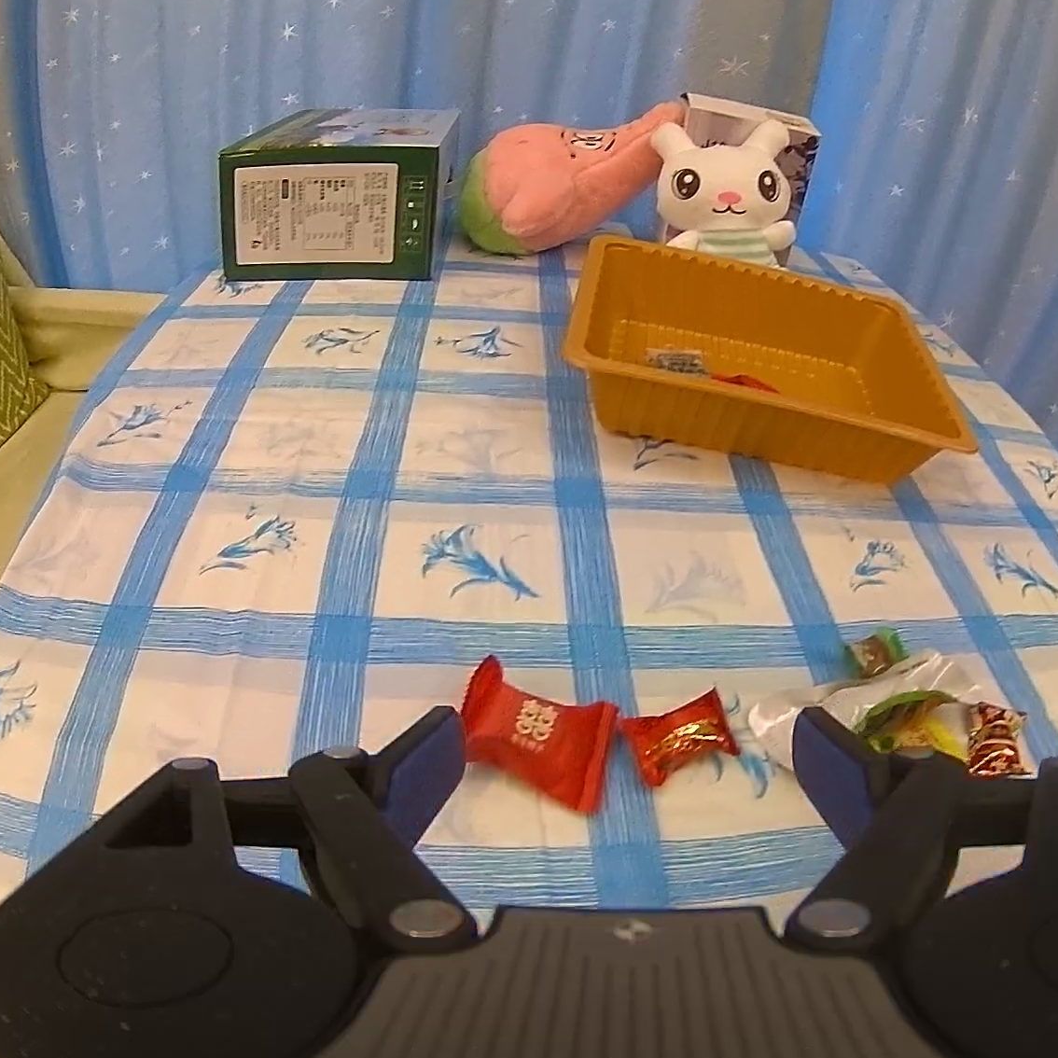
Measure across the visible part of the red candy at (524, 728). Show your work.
True span ≈ 6.0 cm
Endpoints: (463, 704), (605, 761)
Apparent span = √((605 - 463)² + (761 - 704)²) = 153 px
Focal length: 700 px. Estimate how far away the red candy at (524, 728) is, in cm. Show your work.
Depth = focal length · true span / apparent span = 700 · 6.0 / 153 = 27.5 cm
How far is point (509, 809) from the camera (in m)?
0.255
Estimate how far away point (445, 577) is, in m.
0.336
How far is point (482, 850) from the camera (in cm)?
24.0
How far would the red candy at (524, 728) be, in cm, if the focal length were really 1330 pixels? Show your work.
Depth = focal length · true span / apparent span = 1330 · 6.0 / 153 = 52.2 cm
